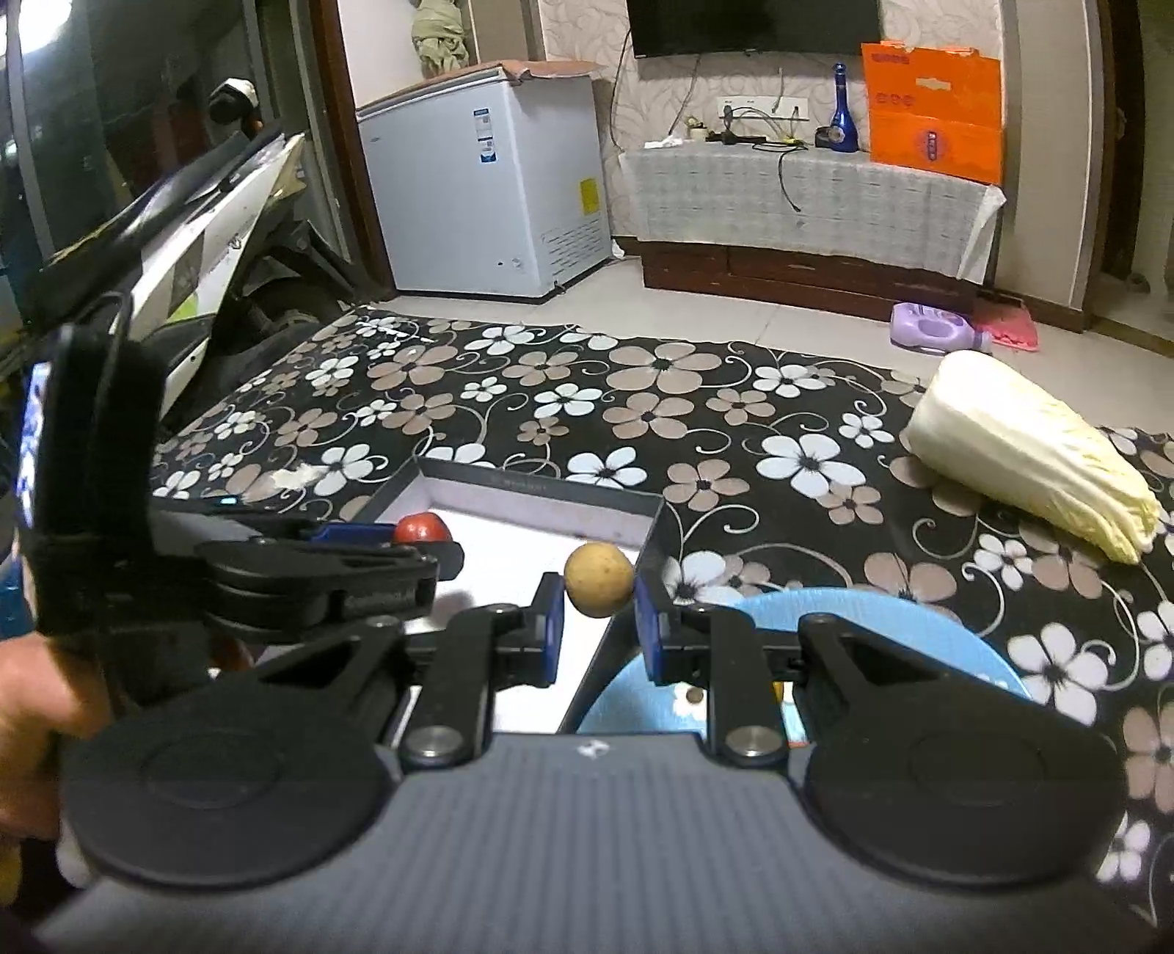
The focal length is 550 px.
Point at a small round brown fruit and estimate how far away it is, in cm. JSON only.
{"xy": [597, 577], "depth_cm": 14.4}
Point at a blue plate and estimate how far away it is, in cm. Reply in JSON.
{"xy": [873, 609], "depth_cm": 22.3}
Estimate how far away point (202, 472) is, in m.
0.456
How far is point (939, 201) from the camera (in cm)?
121.0
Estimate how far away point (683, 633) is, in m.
0.099
